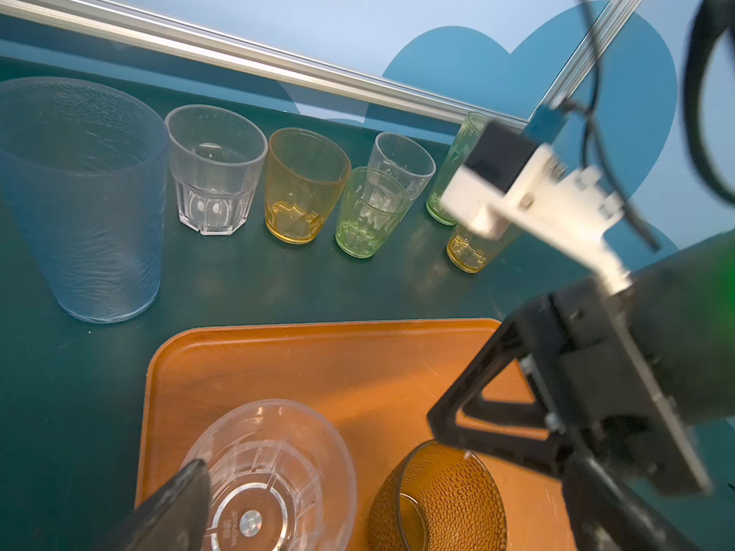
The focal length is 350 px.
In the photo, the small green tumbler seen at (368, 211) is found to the left of the gripper.
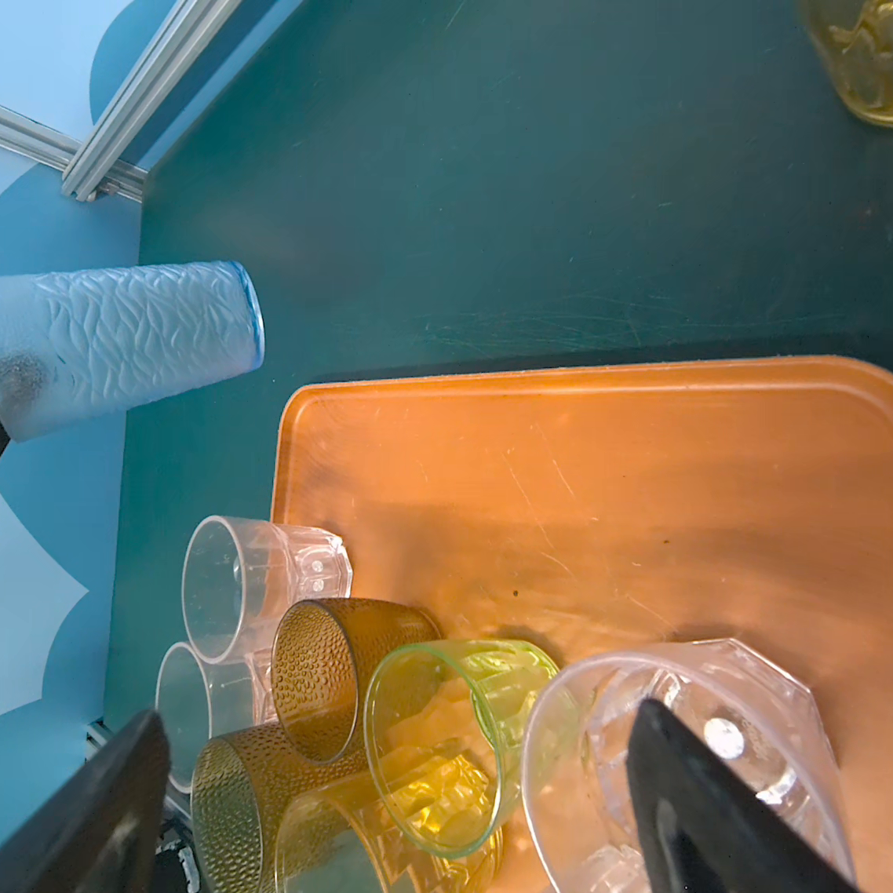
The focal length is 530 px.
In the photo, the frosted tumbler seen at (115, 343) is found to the left of the gripper.
